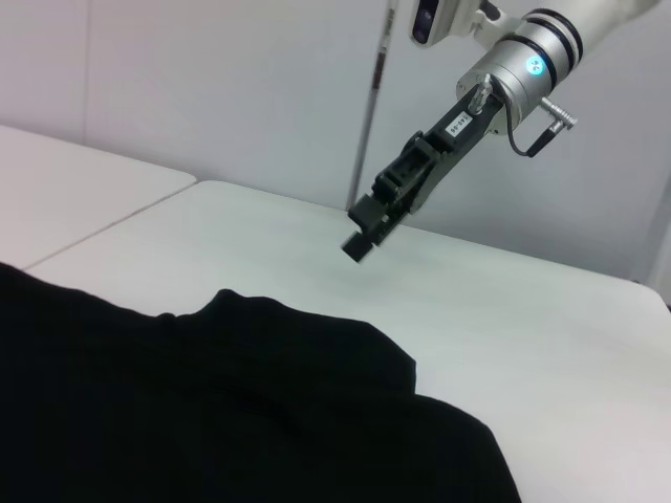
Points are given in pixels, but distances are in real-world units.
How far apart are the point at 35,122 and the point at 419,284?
1.945 ft

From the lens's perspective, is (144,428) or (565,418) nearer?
(144,428)

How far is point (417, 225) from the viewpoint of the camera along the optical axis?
0.822 metres

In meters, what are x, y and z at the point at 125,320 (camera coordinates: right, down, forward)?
(-0.146, 0.047, 0.462)

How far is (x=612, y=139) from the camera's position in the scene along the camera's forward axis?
0.742 m

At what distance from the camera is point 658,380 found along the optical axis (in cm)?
53.4

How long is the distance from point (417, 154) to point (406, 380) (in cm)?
16.4

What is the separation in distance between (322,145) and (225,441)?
1.690 ft

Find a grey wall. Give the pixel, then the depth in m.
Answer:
[211,85], 0.820 m

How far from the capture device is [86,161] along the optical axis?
81.3cm

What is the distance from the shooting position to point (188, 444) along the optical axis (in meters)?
0.357

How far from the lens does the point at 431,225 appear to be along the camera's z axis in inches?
32.23

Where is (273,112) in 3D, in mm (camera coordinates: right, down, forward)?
(-70, -182, 814)

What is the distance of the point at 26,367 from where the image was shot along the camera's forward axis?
0.398 m

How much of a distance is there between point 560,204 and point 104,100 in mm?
602

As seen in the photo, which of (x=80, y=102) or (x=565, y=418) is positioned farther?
(x=80, y=102)

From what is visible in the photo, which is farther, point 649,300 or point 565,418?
point 649,300

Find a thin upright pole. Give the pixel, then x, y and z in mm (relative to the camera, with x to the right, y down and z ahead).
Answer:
[367, 116], at (48, -171, 790)

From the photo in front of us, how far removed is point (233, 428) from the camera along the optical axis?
375 mm
